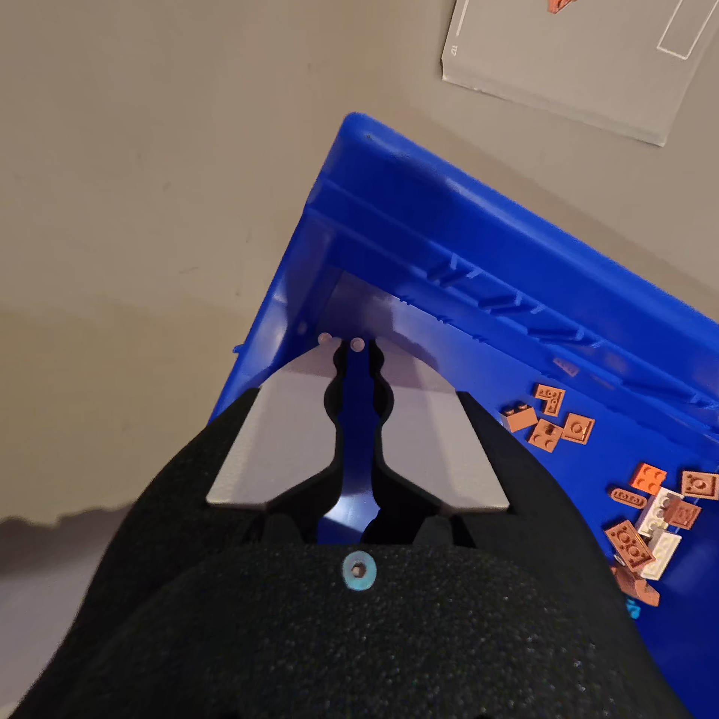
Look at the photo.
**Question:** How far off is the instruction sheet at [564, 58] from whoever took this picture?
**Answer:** 15.1 cm

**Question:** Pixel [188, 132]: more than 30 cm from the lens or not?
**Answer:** no

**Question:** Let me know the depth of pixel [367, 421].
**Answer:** 17.2 cm

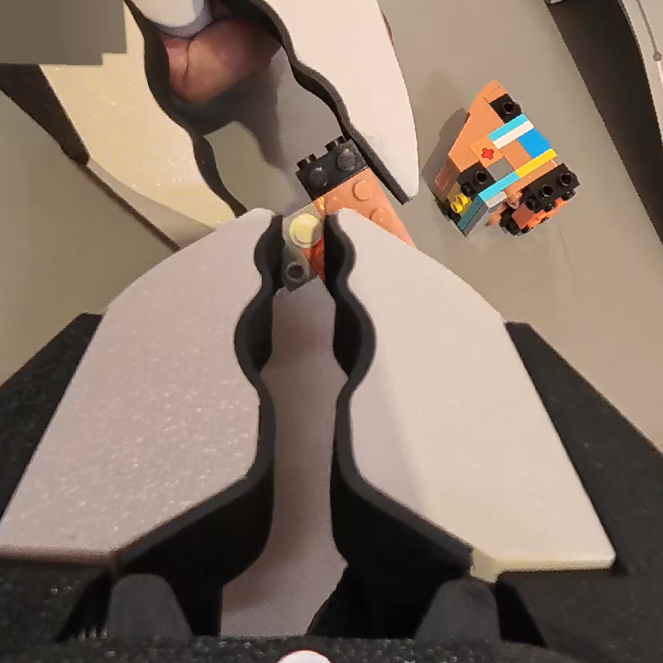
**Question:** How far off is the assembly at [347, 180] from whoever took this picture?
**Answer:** 14.6 cm

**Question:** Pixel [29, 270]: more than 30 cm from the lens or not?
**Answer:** no

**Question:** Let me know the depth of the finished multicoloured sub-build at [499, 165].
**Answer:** 21.4 cm

